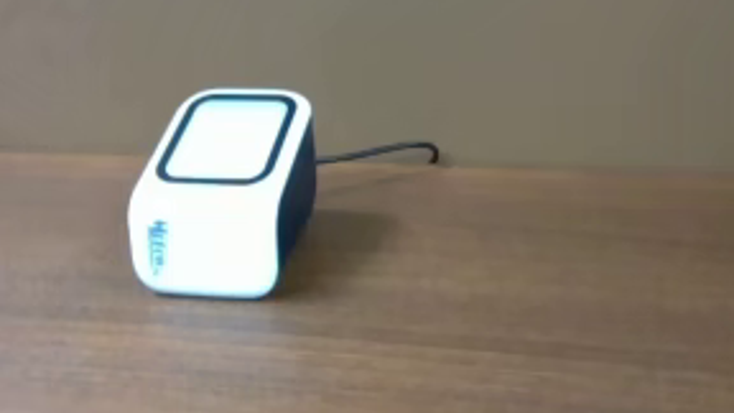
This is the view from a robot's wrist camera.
Of the spot at (95, 90) and the spot at (319, 327), the more remote from the camera is the spot at (95, 90).
The spot at (337, 263) lies at roughly 51.9 centimetres from the camera.
Checking the spot at (490, 238) against the spot at (518, 358), the farther from the camera turns out to be the spot at (490, 238).
The spot at (1, 225) is at a depth of 60.4 centimetres.
Seen from the camera, the spot at (460, 133) lies at a depth of 63.2 centimetres.
The segment joining the spot at (490, 238) and the spot at (319, 327) has a length of 13.7 centimetres.
